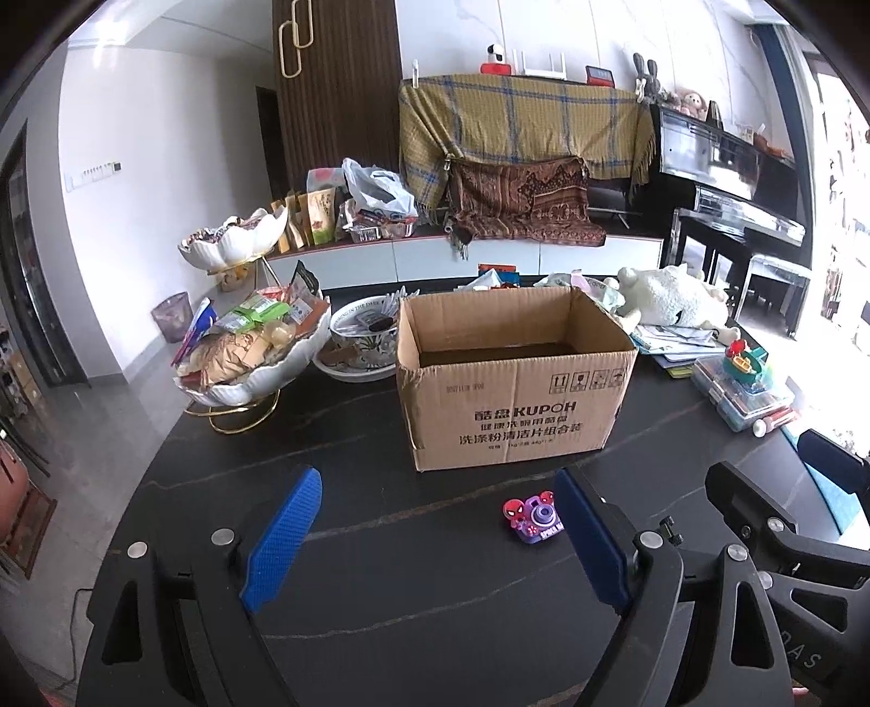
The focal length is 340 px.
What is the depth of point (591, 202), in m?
1.421
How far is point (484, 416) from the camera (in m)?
0.322
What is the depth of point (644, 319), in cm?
52.7
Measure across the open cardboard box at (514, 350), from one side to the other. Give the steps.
Physical span ≈ 20.7 cm
Edges: (509, 288), (525, 460)
Span in the image = √((525 − 509)² + (460 − 288)²) = 173 px
